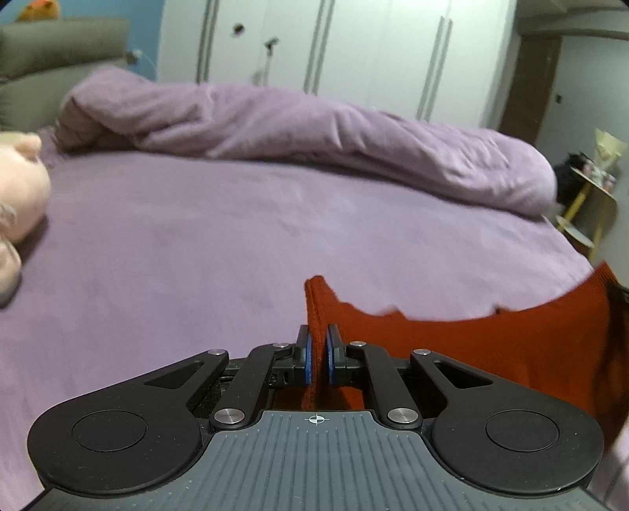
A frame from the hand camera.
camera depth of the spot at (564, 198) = 1.56 m
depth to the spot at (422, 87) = 1.63 m
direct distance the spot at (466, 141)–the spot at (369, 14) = 1.37 m
